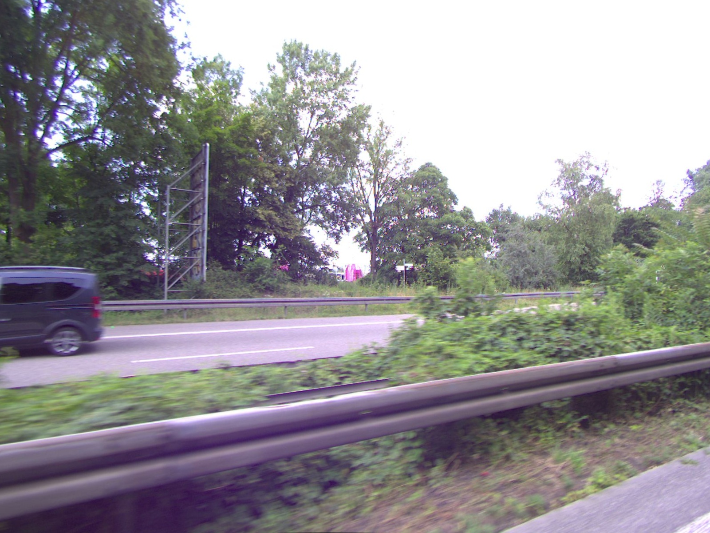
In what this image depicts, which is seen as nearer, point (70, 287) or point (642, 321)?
point (642, 321)

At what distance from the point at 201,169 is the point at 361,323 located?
8595mm

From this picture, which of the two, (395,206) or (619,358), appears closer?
(619,358)

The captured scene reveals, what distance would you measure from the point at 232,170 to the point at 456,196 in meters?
30.5

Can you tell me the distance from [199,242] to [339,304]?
698 centimetres

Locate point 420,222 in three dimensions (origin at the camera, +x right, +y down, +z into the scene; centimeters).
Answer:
(644, -423, 4398)

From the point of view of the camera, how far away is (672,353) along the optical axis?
16.6 feet

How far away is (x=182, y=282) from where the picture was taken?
1617 cm

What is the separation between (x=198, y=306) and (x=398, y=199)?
31.5 meters

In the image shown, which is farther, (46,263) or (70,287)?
(46,263)

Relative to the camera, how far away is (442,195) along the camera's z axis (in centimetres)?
4588

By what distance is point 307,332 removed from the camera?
41.6 ft

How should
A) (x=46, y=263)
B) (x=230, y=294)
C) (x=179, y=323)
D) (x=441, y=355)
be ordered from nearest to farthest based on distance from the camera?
(x=441, y=355)
(x=179, y=323)
(x=46, y=263)
(x=230, y=294)

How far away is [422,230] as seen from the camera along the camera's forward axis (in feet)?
141

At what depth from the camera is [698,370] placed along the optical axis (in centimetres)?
577

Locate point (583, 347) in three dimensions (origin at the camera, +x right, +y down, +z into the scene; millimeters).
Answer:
(2237, 764, 4429)

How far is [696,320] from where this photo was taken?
6209 mm

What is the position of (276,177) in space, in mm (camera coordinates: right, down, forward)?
(-4547, -4899, 24861)

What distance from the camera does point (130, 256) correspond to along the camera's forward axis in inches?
661

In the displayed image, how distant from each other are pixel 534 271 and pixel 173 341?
2924 centimetres

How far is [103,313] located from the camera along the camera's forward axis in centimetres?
917

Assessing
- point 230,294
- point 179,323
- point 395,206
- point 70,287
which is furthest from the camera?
point 395,206

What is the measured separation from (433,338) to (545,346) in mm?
1073
